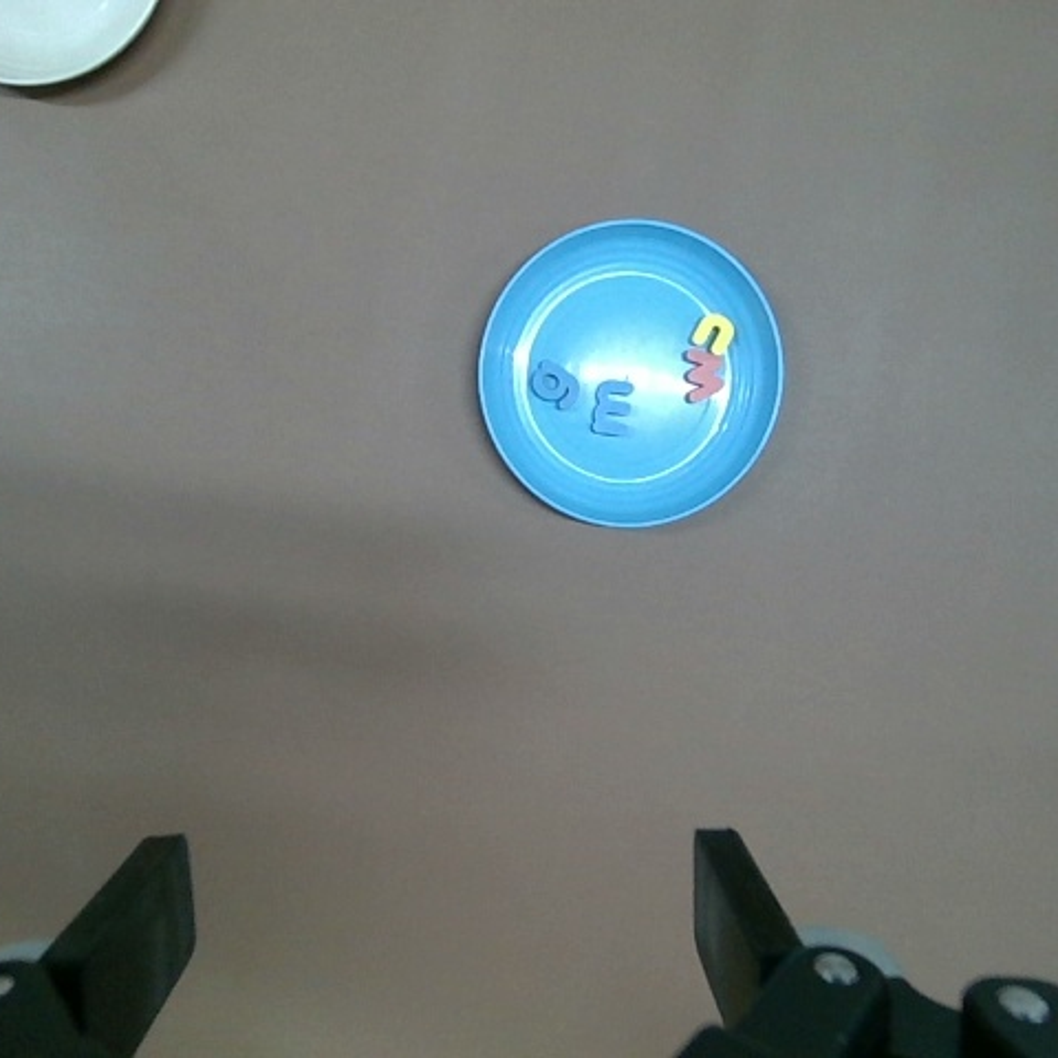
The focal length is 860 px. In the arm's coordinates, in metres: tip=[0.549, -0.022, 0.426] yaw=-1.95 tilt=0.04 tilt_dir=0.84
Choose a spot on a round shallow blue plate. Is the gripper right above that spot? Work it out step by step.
Round shallow blue plate: at (631, 375)
Going straight down, the gripper lands at: (505, 556)
Gap right in the image ~ 0.087 m
Gap up in the image ~ 0.121 m
Image right, in the arm's axes = (cos(yaw), sin(yaw)) = (cos(-1.95), sin(-1.95)) = (-0.370, -0.929)
Image up, in the arm's axes = (-sin(yaw), cos(yaw)) = (0.929, -0.370)
Move = gap right * image right + gap up * image up = 0.087 * (-0.370, -0.929) + 0.121 * (0.929, -0.370) = (0.080, -0.126) m
Goal = tip + move = (0.549, -0.022) + (0.080, -0.126) = (0.629, -0.148) m
Length of the move = sqrt(0.080**2 + (-0.126)**2) = 0.149 m
Lined up (within 0.02 m)? 0.149 >= 0.02, so no
